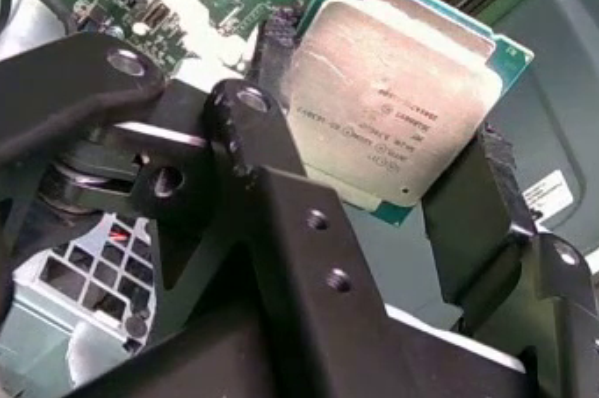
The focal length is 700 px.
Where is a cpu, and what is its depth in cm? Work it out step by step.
Pixel: (387, 97)
Opposite edges: (296, 44), (467, 142)
Size in pixels = sqrt((467 - 296)^2 + (142 - 44)^2) = 197 px
Physical size ≈ 4.3 cm
Depth = focal length * physical size / size in pixels = 700 * 4.3 / 197 = 15.3 cm
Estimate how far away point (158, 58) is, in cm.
31.1
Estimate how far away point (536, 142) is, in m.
0.23
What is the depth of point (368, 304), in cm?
8.0
